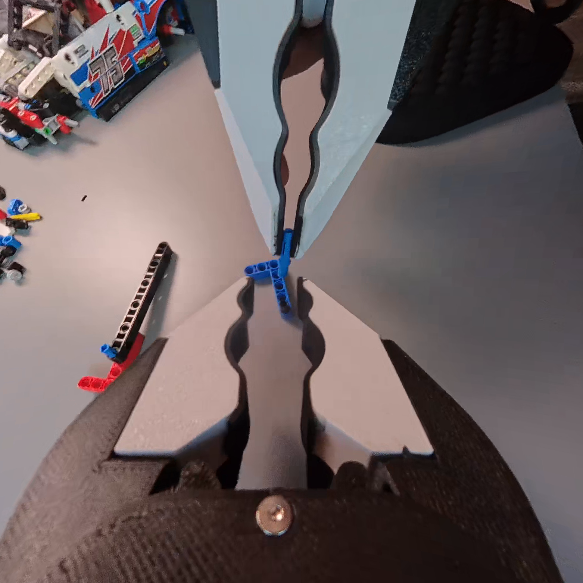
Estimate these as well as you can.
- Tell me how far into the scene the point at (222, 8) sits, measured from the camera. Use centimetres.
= 9.9
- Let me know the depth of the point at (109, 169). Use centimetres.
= 25.8
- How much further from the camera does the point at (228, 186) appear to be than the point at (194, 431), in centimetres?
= 17.4
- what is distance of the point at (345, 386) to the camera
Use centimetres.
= 7.8
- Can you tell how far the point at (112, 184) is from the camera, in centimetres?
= 24.9
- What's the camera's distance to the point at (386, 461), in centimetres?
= 6.1
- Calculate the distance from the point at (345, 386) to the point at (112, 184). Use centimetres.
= 26.2
